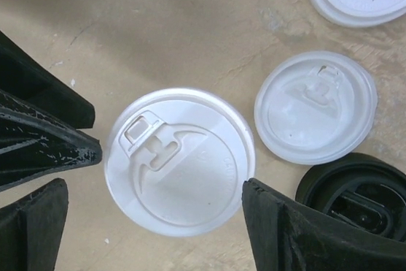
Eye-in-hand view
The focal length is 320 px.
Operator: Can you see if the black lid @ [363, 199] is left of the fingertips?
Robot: no
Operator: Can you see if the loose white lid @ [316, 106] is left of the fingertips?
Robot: no
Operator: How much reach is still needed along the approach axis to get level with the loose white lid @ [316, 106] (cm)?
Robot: The loose white lid @ [316, 106] is 11.4 centimetres ahead.
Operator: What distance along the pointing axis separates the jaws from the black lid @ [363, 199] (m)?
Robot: 0.041 metres ahead.
